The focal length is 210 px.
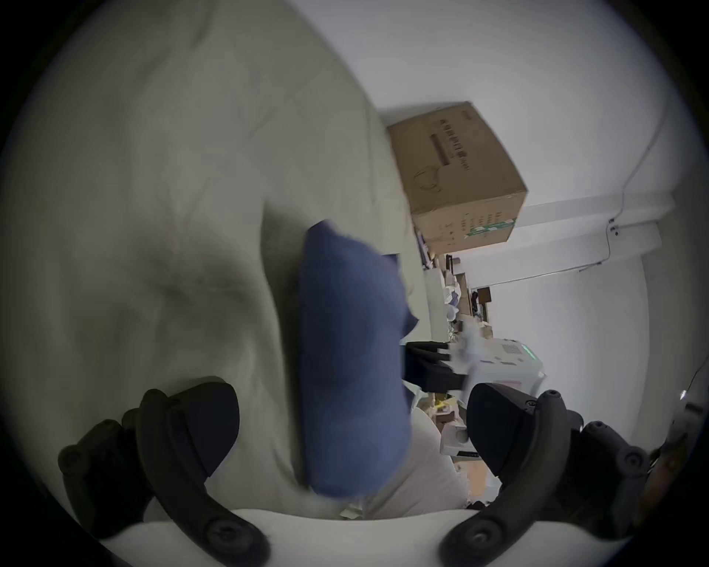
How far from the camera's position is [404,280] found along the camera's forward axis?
0.449 m

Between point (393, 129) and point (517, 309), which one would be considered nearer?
point (393, 129)

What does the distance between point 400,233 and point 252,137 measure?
0.428 metres

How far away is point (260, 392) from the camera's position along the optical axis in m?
0.099

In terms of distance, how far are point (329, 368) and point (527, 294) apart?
347.5 cm

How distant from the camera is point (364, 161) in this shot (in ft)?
1.162

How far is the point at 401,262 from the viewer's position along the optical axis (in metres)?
0.446

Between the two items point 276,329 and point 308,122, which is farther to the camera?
point 308,122

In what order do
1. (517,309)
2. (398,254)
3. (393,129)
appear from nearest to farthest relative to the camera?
(398,254) < (393,129) < (517,309)

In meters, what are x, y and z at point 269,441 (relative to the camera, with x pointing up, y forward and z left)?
(-0.091, 0.093, 0.049)

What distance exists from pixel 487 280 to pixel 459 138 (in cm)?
249.7

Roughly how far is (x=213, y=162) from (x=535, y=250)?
141.38 inches

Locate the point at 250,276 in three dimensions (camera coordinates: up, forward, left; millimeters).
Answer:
(4, 109, 59)

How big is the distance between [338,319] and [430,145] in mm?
986

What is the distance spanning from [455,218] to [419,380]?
73.9cm

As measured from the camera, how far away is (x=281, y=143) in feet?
0.488

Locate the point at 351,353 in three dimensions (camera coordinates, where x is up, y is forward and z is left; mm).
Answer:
(-40, 117, 2)

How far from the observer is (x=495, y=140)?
2.071 feet

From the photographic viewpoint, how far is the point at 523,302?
8.060 ft

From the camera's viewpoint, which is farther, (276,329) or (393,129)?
(393,129)

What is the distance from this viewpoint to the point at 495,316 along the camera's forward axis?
8.640 ft

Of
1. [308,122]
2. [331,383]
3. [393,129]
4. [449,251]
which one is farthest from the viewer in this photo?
[449,251]

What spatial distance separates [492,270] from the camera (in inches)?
103.62
